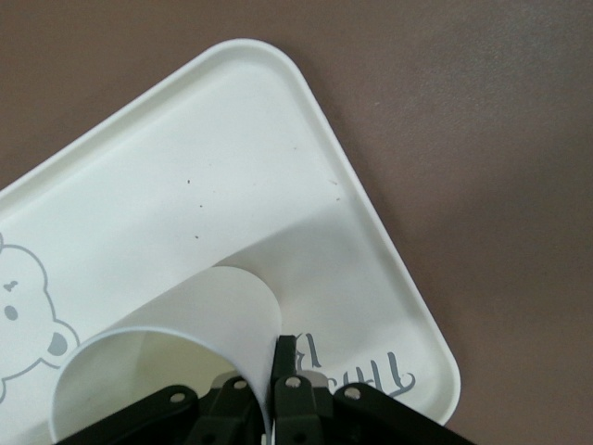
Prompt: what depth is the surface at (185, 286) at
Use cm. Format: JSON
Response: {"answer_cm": 14.9}

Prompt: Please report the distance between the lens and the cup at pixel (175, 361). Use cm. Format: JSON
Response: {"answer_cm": 16.9}

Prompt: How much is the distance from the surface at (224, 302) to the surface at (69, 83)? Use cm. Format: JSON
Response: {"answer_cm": 15.7}

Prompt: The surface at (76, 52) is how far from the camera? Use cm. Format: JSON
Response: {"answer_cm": 19.2}

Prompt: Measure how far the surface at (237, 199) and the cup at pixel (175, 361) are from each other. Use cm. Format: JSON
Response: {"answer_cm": 8.4}

